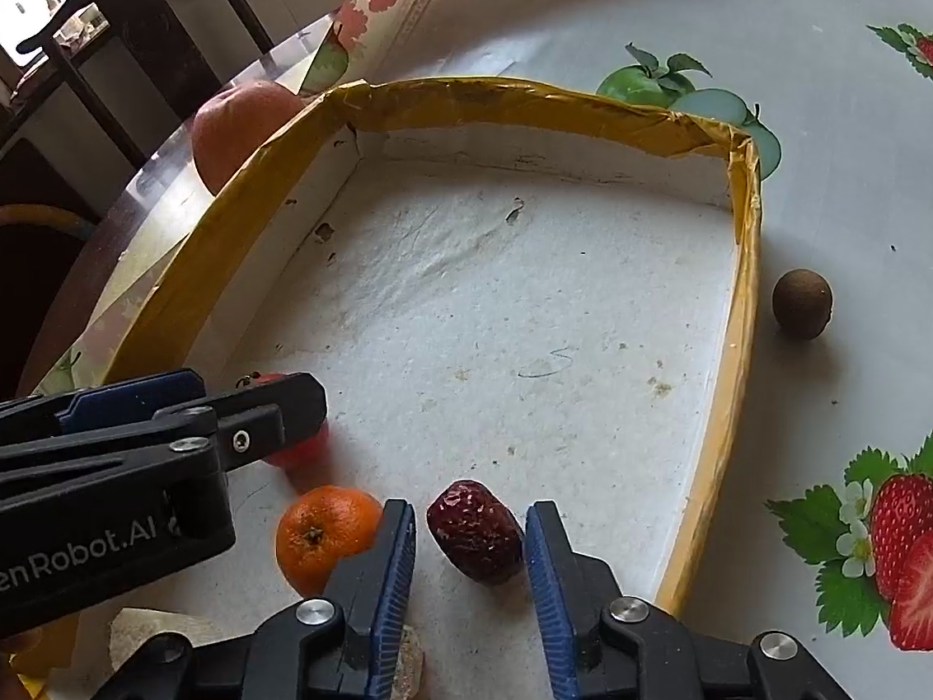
### Which arrow key, left or right, moves a cursor on this image from the brown kiwi toward the dark red date?
left

### Suppose you stand behind the camera facing the same way. Which shoulder, left or right, is the brown kiwi closer to?
right

### After a quarter turn clockwise of the image, which of the dark red date or the brown kiwi lies closer to the right edge?
the brown kiwi

